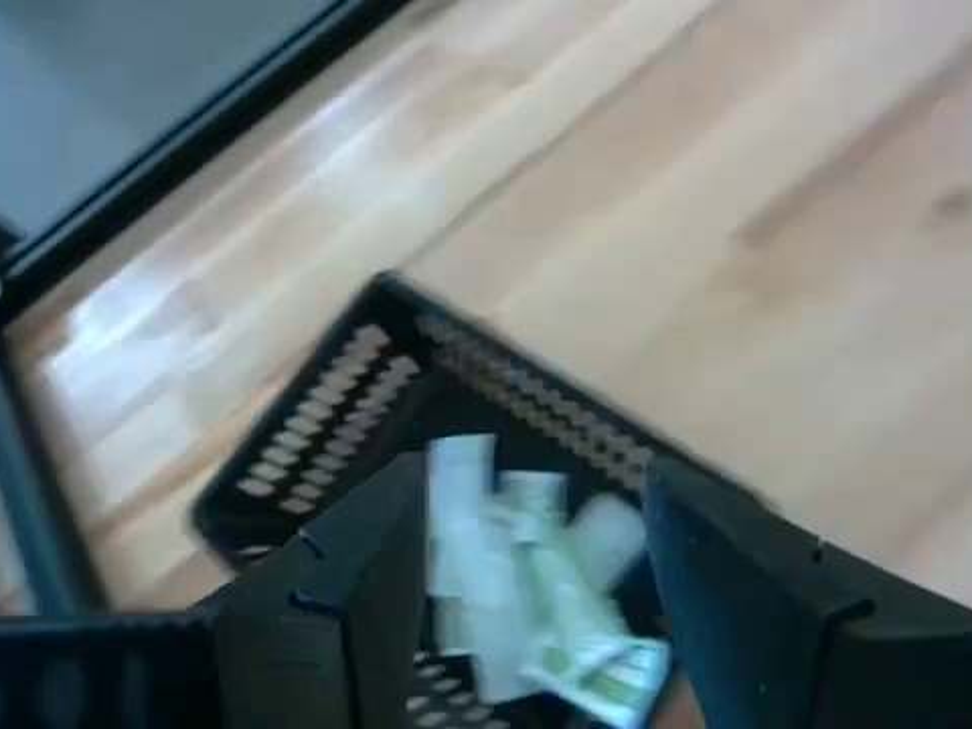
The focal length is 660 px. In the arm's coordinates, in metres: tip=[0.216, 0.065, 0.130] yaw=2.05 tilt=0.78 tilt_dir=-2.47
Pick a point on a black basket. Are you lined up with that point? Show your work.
Black basket: pixel (408, 381)
Where the gripper would land if lowered vertically: (583, 572)
Gap right in the image ≈ -0.067 m
Gap up in the image ≈ 0.077 m
Image right, in the arm's axes = (cos(yaw), sin(yaw)) = (cos(2.05), sin(2.05)) = (-0.461, 0.887)
Image up, in the arm's axes = (-sin(yaw), cos(yaw)) = (-0.887, -0.461)
Move = gap right × image right + gap up × image up = -0.067 × (-0.461, 0.887) + 0.077 × (-0.887, -0.461) = (-0.037, -0.095) m
Goal = tip + move = (0.216, 0.065) + (-0.037, -0.095) = (0.179, -0.030) m
Distance to move = √((-0.037)² + (-0.095)²) = 0.102 m
Lined up (within 0.02 m)? 0.102 ≥ 0.02, so no
